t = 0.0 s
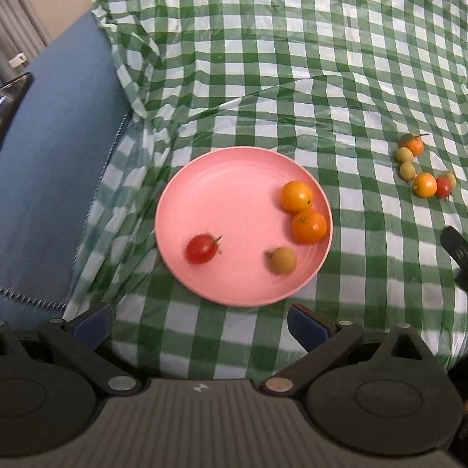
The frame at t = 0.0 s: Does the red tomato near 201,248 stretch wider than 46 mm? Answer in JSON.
{"result": false}

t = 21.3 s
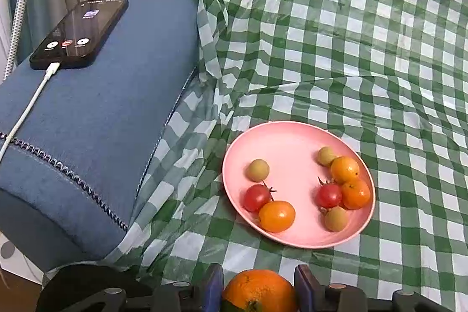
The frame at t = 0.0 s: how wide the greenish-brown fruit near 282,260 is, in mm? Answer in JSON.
{"result_mm": 29}

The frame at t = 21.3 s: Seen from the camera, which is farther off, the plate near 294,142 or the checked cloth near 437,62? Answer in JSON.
{"result": "checked cloth"}

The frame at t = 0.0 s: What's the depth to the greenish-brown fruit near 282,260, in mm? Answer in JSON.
{"result_mm": 265}

